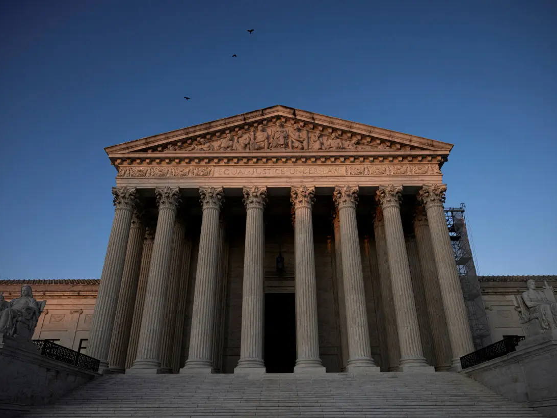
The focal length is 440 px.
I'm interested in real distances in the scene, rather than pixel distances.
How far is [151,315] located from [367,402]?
36.6 ft

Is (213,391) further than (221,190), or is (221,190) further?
(221,190)

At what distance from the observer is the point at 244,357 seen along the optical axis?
19.9 metres

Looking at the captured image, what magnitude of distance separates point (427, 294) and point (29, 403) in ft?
62.9

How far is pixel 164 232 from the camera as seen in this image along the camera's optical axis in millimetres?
23177

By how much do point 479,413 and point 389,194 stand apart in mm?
12362

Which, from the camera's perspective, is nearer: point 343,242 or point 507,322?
point 343,242

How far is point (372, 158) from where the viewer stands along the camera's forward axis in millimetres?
24606

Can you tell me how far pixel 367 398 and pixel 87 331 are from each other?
21.6 m

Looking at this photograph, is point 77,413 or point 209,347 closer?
point 77,413

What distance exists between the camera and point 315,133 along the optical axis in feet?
84.2

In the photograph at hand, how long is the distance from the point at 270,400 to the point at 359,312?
725 cm

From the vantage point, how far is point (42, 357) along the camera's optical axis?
50.6 ft

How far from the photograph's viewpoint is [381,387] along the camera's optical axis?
16893 millimetres

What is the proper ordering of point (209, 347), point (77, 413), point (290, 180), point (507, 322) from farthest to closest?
point (507, 322) > point (290, 180) > point (209, 347) > point (77, 413)

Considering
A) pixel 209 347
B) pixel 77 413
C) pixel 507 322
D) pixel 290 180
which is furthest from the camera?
pixel 507 322

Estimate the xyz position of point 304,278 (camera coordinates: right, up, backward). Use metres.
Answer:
(1.32, -3.46, -21.78)

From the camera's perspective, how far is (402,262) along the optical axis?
22.3m

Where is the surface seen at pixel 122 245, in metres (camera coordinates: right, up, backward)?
(-8.06, -1.88, -22.80)

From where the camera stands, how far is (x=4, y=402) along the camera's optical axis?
13644 mm

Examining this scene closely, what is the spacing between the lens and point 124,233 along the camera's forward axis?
23068mm

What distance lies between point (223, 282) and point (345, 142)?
11242 mm

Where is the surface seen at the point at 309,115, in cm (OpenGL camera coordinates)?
(178, 541, -2546)
